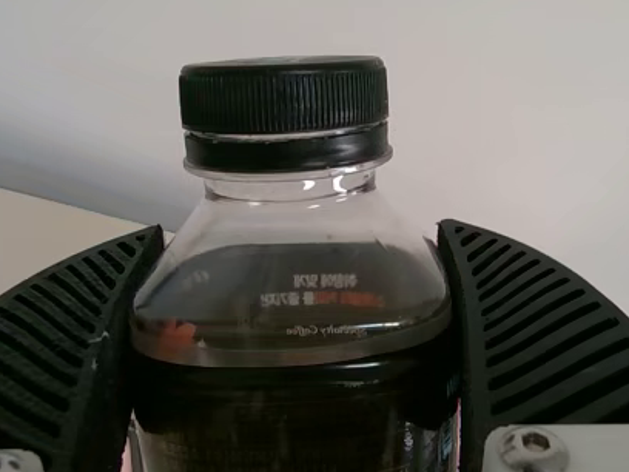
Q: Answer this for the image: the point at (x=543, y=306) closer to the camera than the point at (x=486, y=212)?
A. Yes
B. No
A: A
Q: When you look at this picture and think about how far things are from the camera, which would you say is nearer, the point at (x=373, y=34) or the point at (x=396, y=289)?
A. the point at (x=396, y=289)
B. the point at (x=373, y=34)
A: A
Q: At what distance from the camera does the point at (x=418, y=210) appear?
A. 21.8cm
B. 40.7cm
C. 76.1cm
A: C
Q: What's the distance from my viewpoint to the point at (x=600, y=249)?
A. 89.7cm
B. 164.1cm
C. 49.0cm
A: A
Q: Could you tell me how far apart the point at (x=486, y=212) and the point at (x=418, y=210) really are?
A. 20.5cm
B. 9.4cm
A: B
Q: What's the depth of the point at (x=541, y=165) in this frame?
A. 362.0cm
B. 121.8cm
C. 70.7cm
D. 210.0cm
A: C
